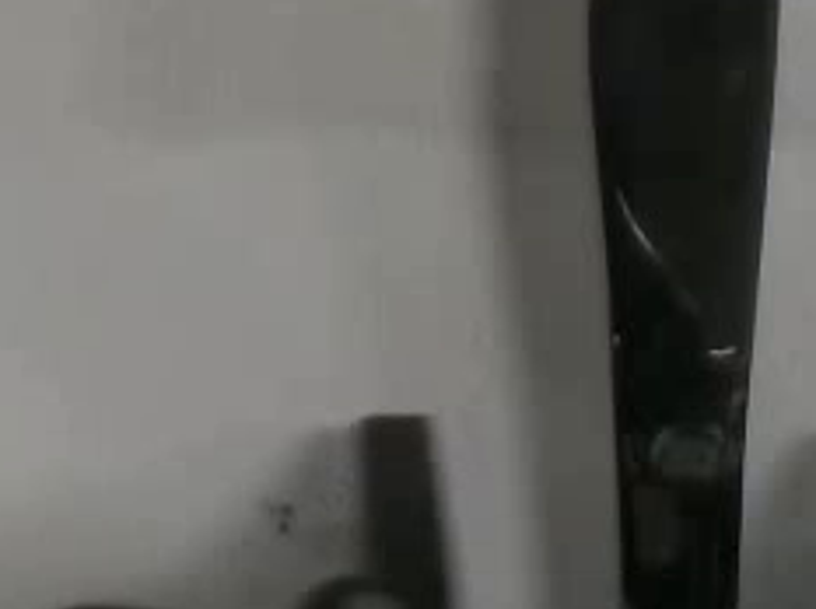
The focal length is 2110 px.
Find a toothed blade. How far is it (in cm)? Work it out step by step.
Position in the image: (691, 43)
Opposite edges: (593, 95), (772, 101)
Apparent size = sqrt((772 - 593)^2 + (101 - 95)^2) = 179 px
Actual size ≈ 1.7 cm
Distance = focal length * actual size / apparent size = 2110 * 1.7 / 179 = 20.0 cm
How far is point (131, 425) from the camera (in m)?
0.210
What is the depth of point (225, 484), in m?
0.211
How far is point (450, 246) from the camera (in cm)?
21.3
